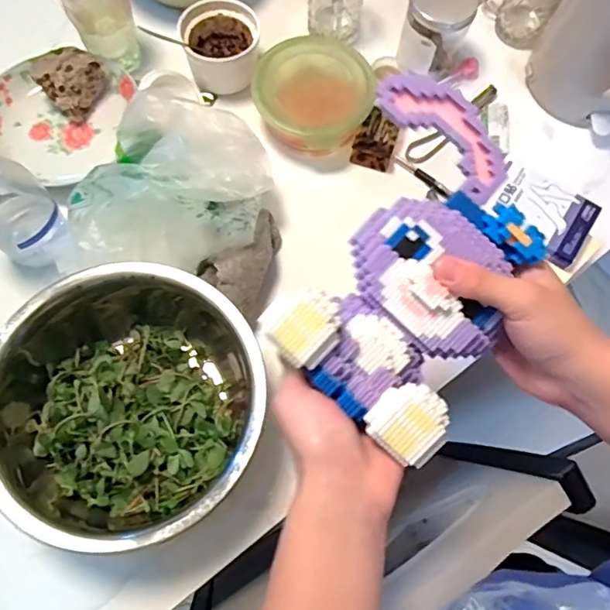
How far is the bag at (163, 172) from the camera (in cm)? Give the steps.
Endpoints: (74, 187), (271, 187)
Actual span ≈ 21.4 cm
Span in the image = 271 - 74 = 197 px
Focal length ≈ 540 px
Depth = focal length · actual span / span in the image = 540 · 21.4 / 197 = 58.7 cm
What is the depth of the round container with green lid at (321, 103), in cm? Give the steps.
Endpoints: (251, 93), (375, 93)
Actual span ≈ 15.8 cm
Span in the image = 375 - 251 = 124 px
Depth = focal length · actual span / span in the image = 540 · 15.8 / 124 = 68.8 cm
